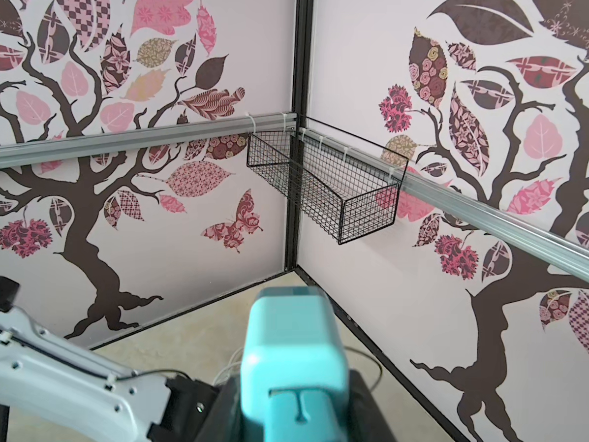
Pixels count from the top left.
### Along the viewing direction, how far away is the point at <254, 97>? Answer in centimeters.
80.6

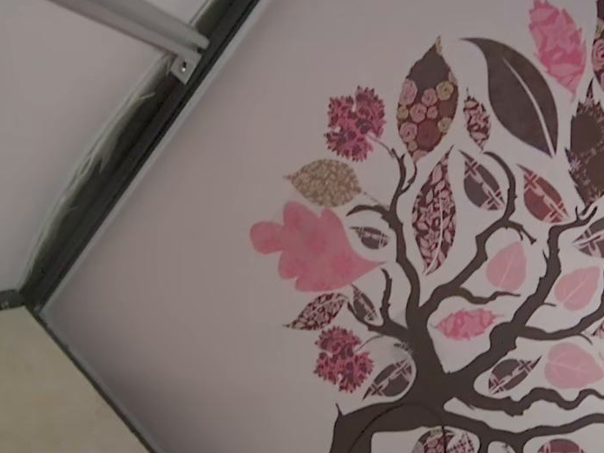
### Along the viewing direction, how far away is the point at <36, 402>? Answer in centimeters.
73.3

